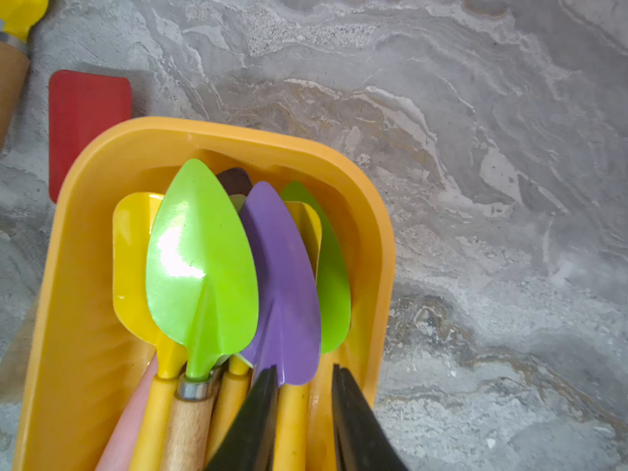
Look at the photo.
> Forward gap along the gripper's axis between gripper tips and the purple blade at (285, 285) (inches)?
about 1.6 inches
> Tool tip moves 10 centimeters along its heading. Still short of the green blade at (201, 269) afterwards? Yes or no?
no
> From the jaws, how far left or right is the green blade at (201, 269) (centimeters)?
left 5.4 centimeters
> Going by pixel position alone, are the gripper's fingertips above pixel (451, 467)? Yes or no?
yes
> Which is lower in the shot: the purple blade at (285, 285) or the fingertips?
the fingertips
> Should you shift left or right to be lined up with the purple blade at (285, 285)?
left
